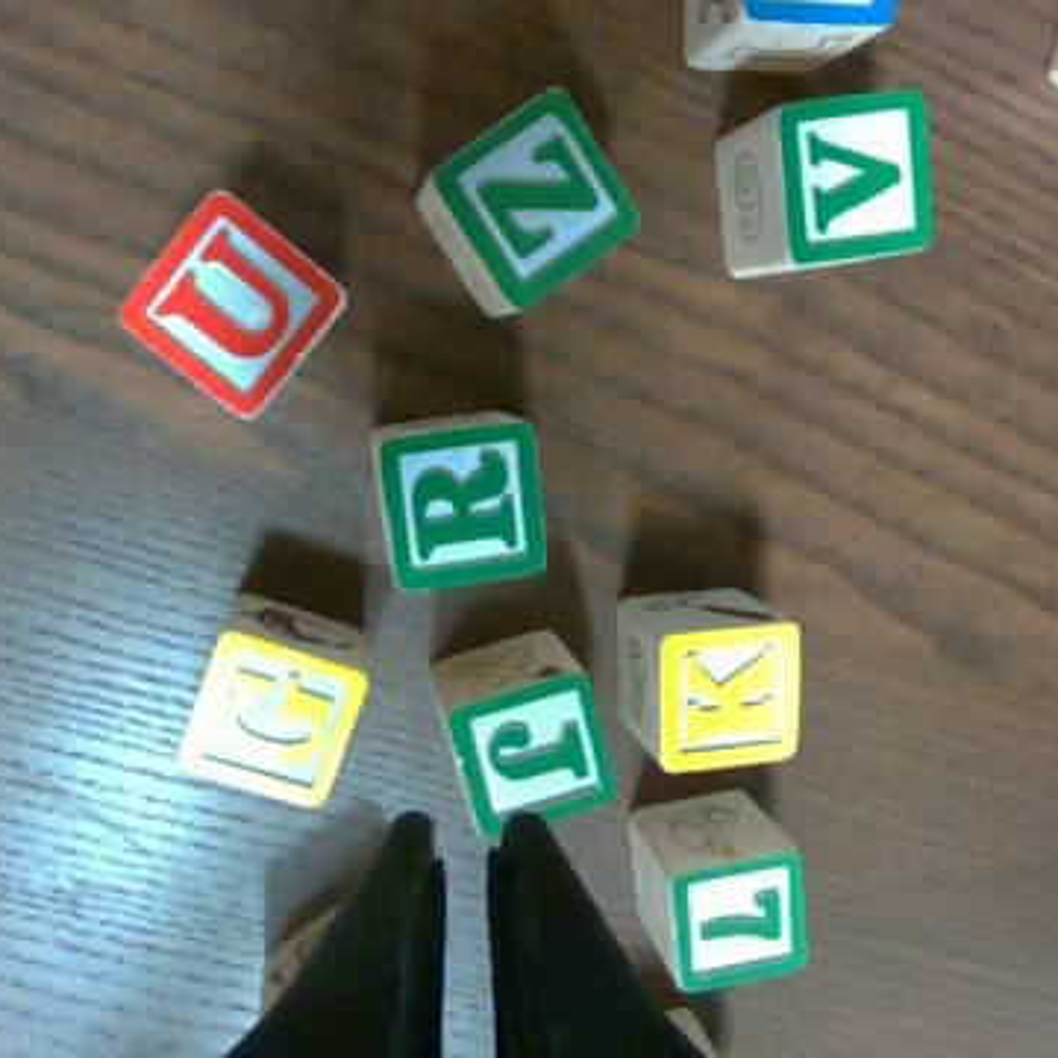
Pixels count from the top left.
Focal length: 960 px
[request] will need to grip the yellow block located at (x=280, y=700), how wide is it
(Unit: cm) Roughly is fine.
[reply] 3 centimetres
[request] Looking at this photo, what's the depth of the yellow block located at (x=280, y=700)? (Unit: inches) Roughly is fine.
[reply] 7 inches
